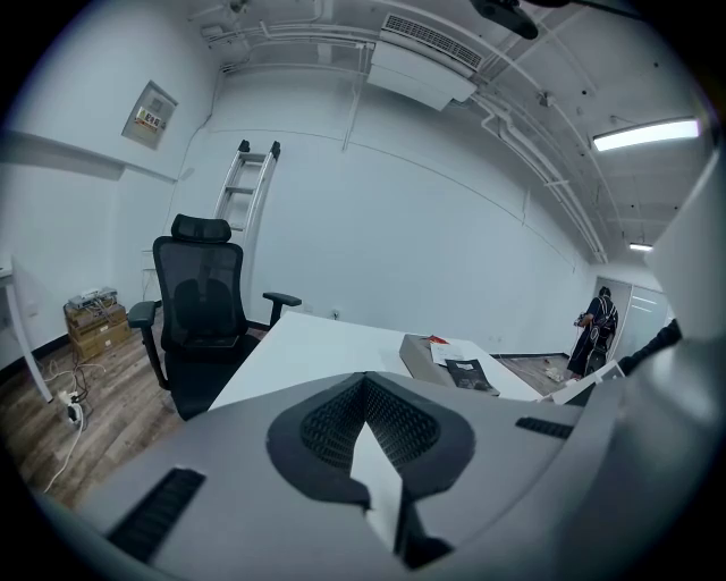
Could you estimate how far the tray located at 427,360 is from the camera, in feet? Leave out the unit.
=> 1
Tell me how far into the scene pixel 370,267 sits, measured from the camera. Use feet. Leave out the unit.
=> 6
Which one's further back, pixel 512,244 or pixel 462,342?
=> pixel 512,244
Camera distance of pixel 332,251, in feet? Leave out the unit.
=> 5
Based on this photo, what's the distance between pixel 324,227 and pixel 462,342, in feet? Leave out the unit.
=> 5
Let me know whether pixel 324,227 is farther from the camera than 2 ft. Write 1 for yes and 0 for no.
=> 1
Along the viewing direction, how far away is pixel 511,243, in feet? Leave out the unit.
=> 6
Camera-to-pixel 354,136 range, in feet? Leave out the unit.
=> 5
